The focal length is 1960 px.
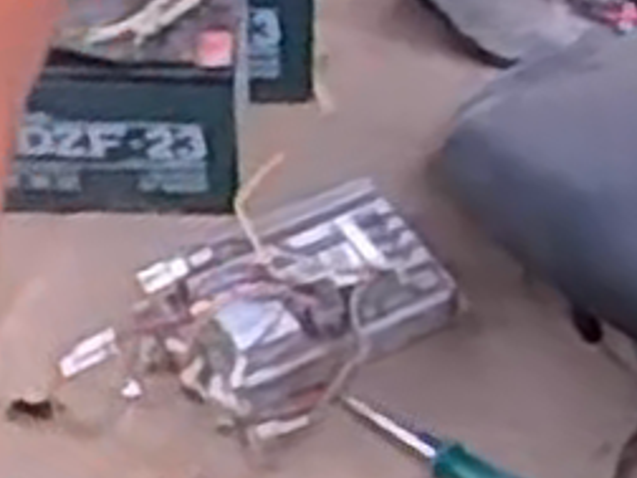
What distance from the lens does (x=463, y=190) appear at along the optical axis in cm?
116.0

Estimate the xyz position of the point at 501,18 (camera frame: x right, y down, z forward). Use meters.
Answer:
(0.120, -0.144, 1.275)

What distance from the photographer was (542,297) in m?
1.142

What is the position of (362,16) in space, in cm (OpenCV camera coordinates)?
(2.9, -14.6, 129.2)

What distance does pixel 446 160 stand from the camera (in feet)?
3.927

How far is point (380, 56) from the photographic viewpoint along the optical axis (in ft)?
4.181

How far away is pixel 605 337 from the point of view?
3.619 ft

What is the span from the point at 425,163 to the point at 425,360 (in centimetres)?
13.1

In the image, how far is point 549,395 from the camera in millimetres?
1108

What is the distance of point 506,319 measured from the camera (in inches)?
44.90

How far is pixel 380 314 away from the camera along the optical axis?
1101 mm

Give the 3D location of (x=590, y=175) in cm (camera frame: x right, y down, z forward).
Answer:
(14.5, -3.4, 104.0)

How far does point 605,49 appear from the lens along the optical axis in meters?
1.223
